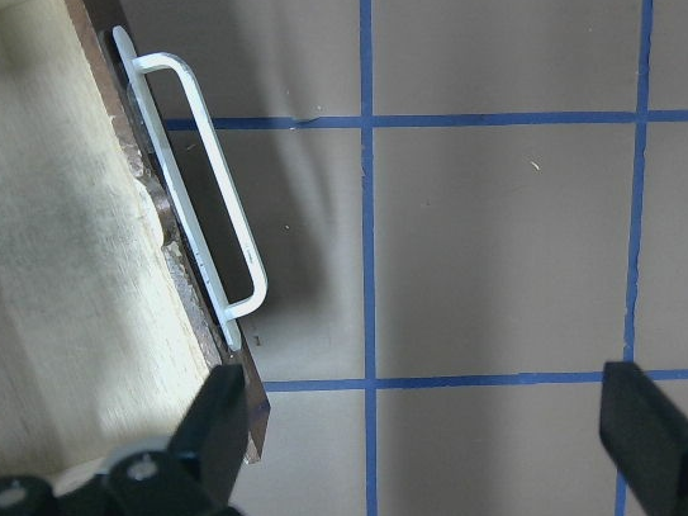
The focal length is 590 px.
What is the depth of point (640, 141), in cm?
51.7
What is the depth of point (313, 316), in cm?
53.2
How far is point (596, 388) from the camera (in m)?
0.553
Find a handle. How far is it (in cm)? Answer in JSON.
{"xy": [137, 65], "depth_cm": 34.7}
